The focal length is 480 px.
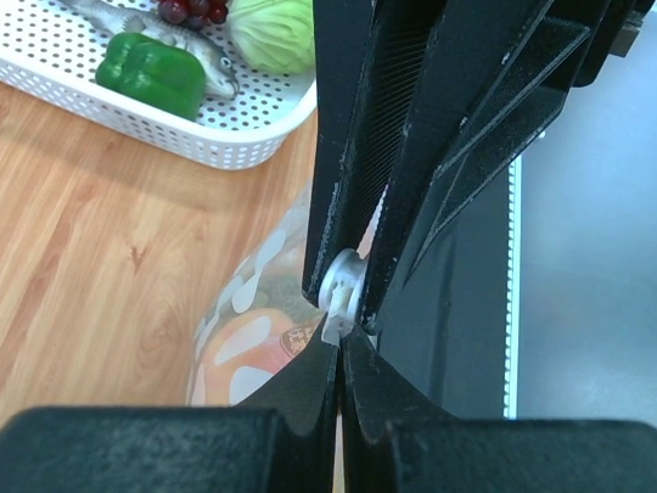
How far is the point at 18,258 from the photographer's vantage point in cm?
37.9

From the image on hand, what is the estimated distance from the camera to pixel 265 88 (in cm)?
48.0

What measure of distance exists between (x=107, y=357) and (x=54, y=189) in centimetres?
15.3

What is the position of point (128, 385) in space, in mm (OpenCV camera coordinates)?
(-150, 105, 357)

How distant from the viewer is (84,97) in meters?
0.381

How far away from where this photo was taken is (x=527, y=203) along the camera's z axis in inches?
19.14

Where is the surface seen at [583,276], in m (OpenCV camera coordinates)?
(0.255, 0.030, 0.463)

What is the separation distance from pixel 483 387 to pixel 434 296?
89mm

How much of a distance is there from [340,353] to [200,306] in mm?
299

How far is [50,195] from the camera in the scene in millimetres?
404

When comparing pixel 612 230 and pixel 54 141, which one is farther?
pixel 612 230

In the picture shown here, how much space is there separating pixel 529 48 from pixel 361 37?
0.043 m

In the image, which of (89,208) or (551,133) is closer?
(89,208)

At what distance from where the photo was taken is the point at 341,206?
0.096m

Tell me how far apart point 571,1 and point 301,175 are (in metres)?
0.367

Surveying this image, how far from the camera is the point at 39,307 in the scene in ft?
1.205

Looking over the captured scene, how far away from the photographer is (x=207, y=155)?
0.405m

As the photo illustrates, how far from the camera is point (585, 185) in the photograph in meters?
0.510

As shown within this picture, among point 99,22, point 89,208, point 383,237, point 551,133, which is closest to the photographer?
point 383,237

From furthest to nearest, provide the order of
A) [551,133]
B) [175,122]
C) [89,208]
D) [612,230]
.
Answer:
[551,133]
[612,230]
[89,208]
[175,122]

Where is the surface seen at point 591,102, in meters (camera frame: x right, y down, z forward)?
(0.317, -0.173, 0.563)

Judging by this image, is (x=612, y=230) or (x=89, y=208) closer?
(x=89, y=208)
